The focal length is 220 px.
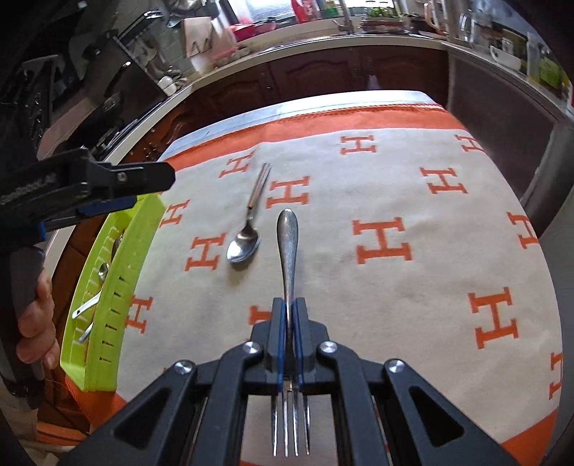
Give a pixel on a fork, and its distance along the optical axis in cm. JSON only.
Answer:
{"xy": [288, 237], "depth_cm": 15.3}

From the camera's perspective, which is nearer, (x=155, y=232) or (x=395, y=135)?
(x=395, y=135)

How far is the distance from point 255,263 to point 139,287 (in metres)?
0.164

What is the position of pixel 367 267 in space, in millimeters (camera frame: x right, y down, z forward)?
(62, 16, 162)

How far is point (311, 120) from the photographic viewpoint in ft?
1.054

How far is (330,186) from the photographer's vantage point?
222 millimetres

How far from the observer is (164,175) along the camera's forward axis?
11.3 cm

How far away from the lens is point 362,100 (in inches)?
13.34

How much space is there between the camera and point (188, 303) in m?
0.191

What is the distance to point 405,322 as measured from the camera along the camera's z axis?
130 millimetres

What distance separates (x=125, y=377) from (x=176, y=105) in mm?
887

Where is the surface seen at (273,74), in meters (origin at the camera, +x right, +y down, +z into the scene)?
(-0.057, -0.686, 0.675)

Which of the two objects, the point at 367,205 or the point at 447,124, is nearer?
the point at 367,205

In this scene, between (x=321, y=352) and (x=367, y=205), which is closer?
(x=321, y=352)

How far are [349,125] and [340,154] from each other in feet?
0.266

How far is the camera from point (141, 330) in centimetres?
19.0

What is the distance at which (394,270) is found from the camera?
154mm

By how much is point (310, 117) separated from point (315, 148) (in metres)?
0.110
